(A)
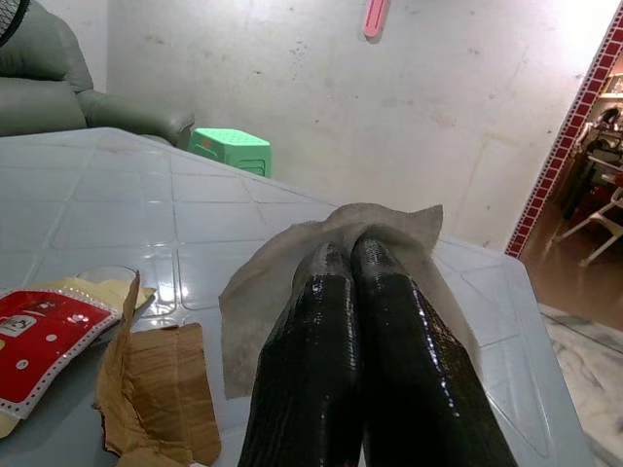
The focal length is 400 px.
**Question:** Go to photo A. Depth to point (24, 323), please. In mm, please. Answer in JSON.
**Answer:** {"value_mm": 230}

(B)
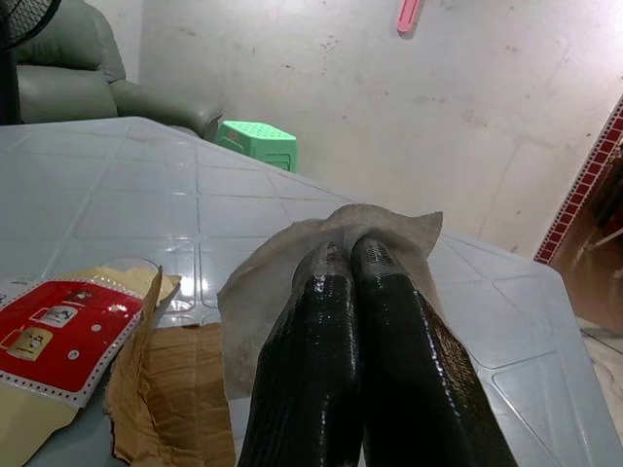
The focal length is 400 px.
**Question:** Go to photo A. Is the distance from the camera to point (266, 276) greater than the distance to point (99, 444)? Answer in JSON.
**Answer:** {"value": false}

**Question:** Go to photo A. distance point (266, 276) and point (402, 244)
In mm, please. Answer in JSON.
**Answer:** {"value_mm": 45}

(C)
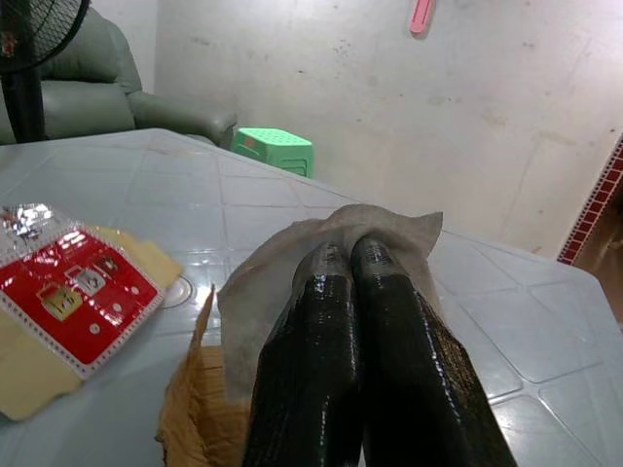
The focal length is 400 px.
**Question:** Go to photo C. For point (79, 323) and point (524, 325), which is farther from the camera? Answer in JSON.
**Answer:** {"value": "point (524, 325)"}

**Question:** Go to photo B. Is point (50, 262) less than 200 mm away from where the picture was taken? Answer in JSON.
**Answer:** {"value": false}

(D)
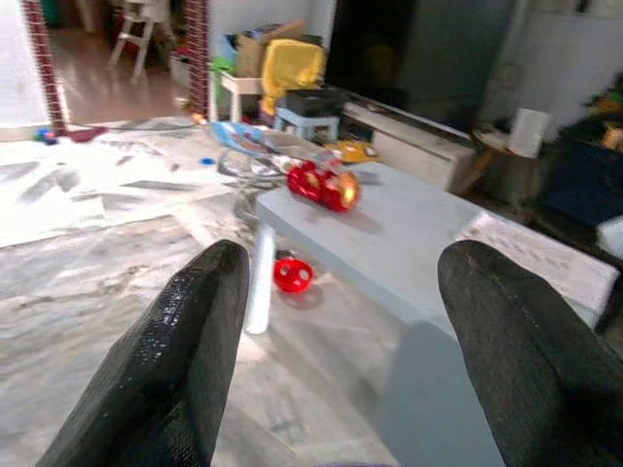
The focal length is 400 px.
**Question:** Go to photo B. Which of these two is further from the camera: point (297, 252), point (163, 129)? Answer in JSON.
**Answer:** {"value": "point (163, 129)"}

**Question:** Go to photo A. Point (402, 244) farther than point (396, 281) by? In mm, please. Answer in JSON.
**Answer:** {"value_mm": 36}

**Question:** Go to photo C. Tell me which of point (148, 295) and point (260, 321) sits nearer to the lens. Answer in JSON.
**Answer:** {"value": "point (260, 321)"}

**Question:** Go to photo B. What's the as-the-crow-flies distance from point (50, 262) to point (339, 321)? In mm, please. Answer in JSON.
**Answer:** {"value_mm": 315}

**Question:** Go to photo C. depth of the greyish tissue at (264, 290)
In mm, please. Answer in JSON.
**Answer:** {"value_mm": 123}

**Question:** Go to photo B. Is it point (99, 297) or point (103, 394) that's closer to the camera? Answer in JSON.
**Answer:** {"value": "point (103, 394)"}

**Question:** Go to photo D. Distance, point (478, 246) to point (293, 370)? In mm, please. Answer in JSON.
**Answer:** {"value_mm": 1097}

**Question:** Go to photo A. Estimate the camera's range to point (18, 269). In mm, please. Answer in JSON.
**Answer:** {"value_mm": 309}

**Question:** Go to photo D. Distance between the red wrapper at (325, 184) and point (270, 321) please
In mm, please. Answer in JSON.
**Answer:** {"value_mm": 536}

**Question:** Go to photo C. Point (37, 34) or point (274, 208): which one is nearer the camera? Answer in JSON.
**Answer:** {"value": "point (274, 208)"}

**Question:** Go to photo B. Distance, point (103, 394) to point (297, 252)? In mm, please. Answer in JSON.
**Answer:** {"value_mm": 161}

